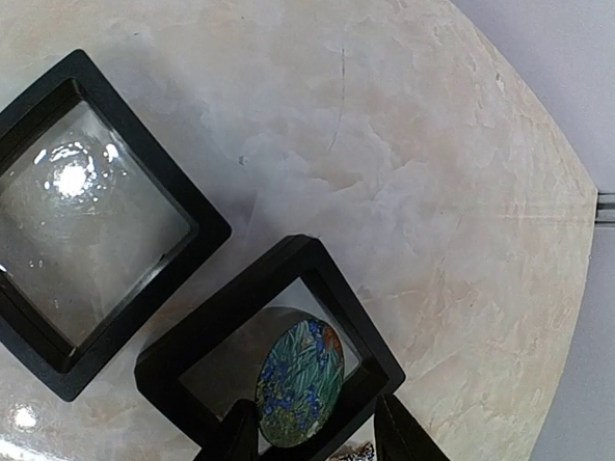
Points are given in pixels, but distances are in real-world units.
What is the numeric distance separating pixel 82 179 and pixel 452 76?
0.172 metres

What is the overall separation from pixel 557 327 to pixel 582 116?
0.171m

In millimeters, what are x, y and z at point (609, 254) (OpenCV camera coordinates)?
(338, 28, 296)

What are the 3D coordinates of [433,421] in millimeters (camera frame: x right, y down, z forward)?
(67, 102, 162)

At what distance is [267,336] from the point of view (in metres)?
0.120

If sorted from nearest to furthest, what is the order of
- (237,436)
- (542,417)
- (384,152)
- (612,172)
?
(237,436)
(384,152)
(542,417)
(612,172)

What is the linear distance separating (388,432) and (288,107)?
0.358 ft

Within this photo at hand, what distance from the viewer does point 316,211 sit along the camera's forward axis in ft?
0.420

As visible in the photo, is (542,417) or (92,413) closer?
(92,413)

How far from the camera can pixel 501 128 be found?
182 millimetres

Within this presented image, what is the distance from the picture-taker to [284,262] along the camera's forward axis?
10.1 centimetres

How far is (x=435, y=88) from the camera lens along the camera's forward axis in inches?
6.13

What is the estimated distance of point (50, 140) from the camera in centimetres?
8.5

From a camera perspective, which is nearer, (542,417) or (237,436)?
(237,436)

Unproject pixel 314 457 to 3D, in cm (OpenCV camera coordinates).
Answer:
(0.2, 7.9, 10.6)

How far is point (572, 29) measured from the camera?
152 millimetres

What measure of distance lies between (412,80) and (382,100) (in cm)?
2.4

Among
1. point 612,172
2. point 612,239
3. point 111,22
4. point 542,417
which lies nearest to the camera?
point 111,22

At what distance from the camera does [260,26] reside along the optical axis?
0.116 meters

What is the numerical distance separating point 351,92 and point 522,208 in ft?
0.446

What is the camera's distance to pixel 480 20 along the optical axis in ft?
0.588

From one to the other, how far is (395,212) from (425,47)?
0.286 ft

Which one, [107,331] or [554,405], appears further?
[554,405]
